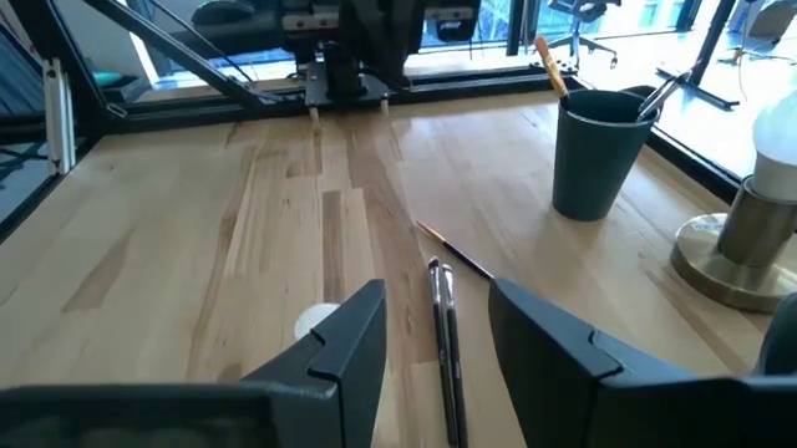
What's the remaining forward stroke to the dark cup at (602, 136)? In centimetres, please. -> 23.6 centimetres
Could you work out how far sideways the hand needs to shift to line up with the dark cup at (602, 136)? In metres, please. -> 0.148 metres right
